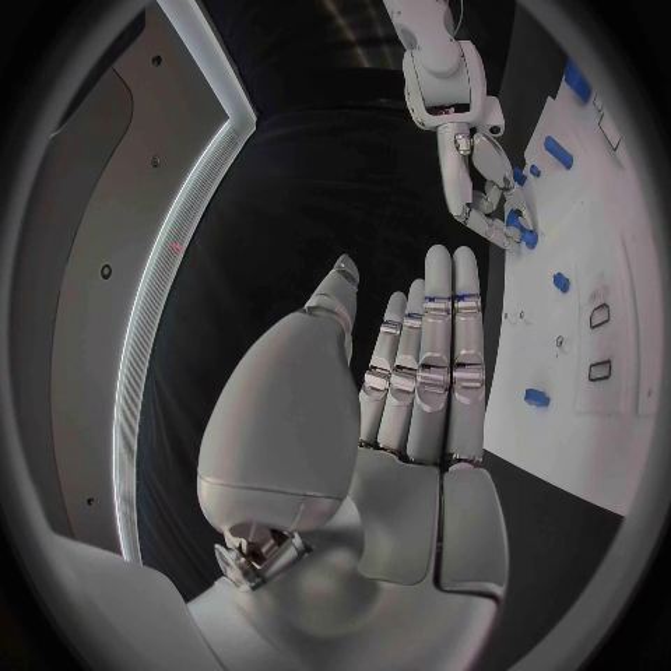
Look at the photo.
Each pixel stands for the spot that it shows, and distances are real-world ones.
Q1. Measure point 201,320 to point 262,147, straight line.
A1. 83.1 cm.

Q2. Can you estimate how far point 277,276 is from point 229,270?
A2. 24.1 cm.

Q3. Which of point 262,147 and point 201,320 is at the front, depth-wise?
A3. Point 201,320.

Q4. How far from the camera would you say point 229,270 is?
A4. 67.6 cm.

Q5. Determine the distance from point 359,153 to point 372,215.
A5. 30.8 cm.

Q6. Can you tell how far point 372,215 is from the camera?
A6. 60.2 cm.

Q7. Less than 110 cm between the lens and point 359,153? Yes or no?
A7. Yes.

Q8. Tell me the distance from the viewpoint to point 277,276.
A8. 61.2 cm.

